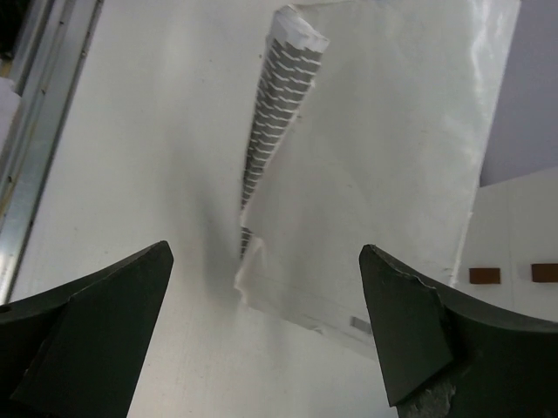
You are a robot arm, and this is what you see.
1. Estimate the distance from the camera to the booklet at 384,148. Answer in cm.
21.6
2. Which side would I find the booklet at 384,148 on relative to my fingers, left or right?
right
